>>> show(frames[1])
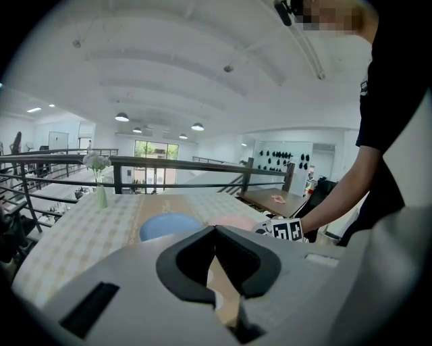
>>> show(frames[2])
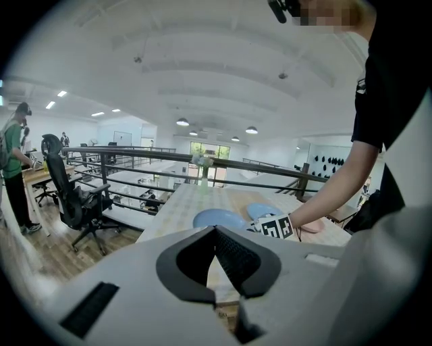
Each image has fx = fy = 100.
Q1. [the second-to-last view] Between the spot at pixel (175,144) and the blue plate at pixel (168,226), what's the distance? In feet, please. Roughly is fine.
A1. Roughly 17 ft in a straight line.

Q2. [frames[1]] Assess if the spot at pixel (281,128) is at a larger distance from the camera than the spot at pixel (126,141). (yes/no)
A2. No.

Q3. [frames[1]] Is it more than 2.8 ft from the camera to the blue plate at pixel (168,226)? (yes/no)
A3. No.

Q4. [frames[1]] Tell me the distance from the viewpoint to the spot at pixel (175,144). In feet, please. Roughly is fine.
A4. That's 16 ft.

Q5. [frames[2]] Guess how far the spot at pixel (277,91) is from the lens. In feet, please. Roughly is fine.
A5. It's 8 ft away.

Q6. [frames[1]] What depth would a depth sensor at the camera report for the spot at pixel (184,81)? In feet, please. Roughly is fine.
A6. Looks like 8 ft.

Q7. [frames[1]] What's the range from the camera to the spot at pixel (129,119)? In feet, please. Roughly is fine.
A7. Its depth is about 12 ft.

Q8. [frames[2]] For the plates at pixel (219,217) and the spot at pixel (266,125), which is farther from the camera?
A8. The spot at pixel (266,125) is the more distant one.

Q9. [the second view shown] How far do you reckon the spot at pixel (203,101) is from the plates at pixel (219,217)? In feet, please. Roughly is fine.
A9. Approximately 14 ft.

